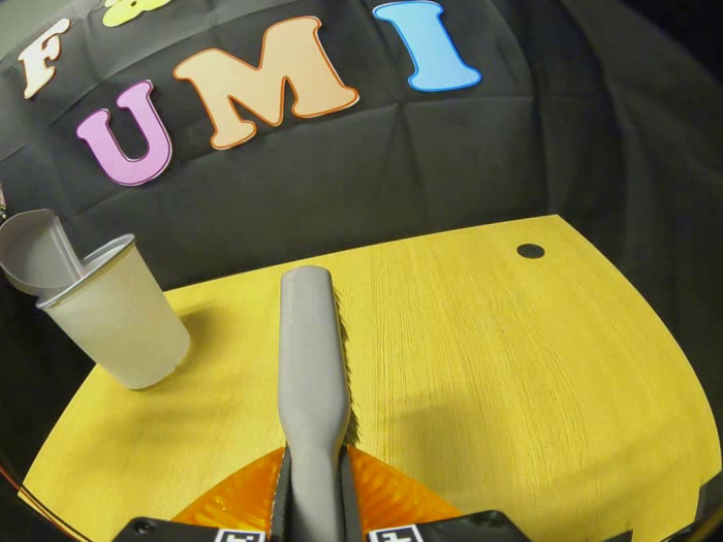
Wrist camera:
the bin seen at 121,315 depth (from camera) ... 47 centimeters.
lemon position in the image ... Not in frame.
